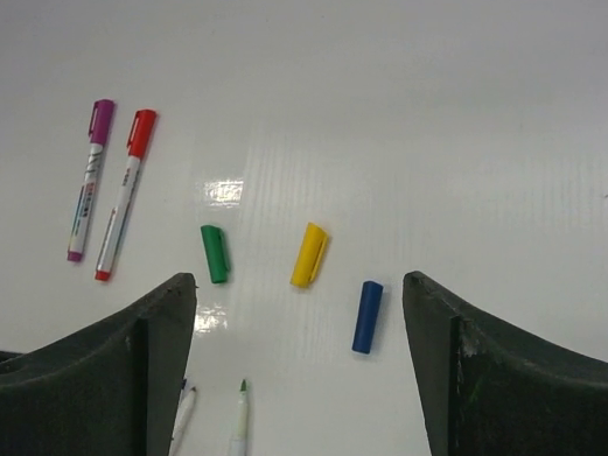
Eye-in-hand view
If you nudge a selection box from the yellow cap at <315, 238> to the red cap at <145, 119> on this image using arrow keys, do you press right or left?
left

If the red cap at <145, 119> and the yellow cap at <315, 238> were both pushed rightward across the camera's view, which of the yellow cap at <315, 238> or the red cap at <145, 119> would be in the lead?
the yellow cap

